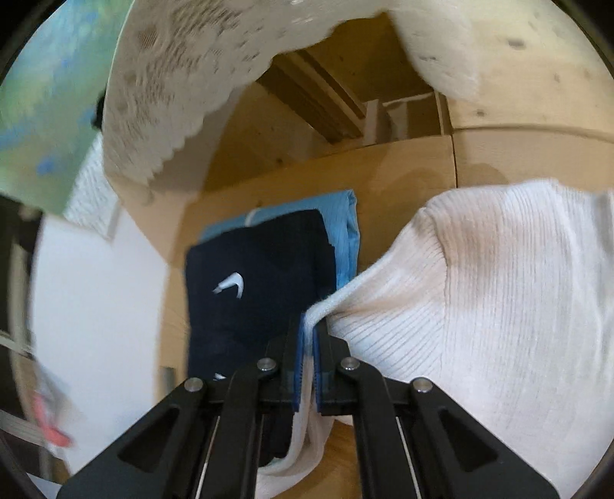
What's the depth of point (360,247) in this frame, in m? 0.210
Please tell me whether point (324,345) or point (336,199) is farther from the camera. point (336,199)
Which is further into the scene, point (122,227) or point (350,233)? point (122,227)
What is the depth value of point (123,364), in m? 0.495
distance from camera to point (334,439), in m? 0.171
distance from point (123,364) to point (336,199), in m? 0.744
